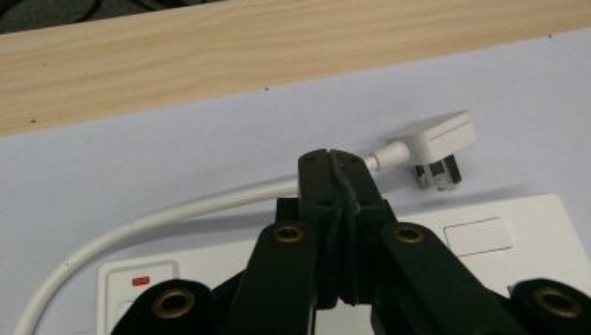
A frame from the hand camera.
Q1. Work out which of the power strip at x=521, y=234 and point x=198, y=134 is closer to the camera.
A1. The closer one is the power strip at x=521, y=234.

Q2. Distance of the plug at x=441, y=138 from camera < 90 mm?
A2. No.

Q3. What is the distance between the camera and point x=585, y=40? Report lengths in mm.
A3. Approximately 242 mm.

Q4. Less than 130 mm from the camera: is that where point x=157, y=18 is?
A4. No.

Q5. Let me know the depth of point x=130, y=110. Report lengths in mm.
A5. The depth is 230 mm.

Q6. If you measured straight from the plug at x=441, y=138 to the power strip at x=521, y=234 with a ruler, what would you get? Report lengths in mm.
A6. Roughly 57 mm in a straight line.

Q7. How much distance separates the camera from point x=383, y=108? Report lengths in mm.
A7. Looks like 213 mm.

Q8. How far is point x=130, y=110 located from point x=234, y=142? Report lengths in mm.
A8. Roughly 81 mm.

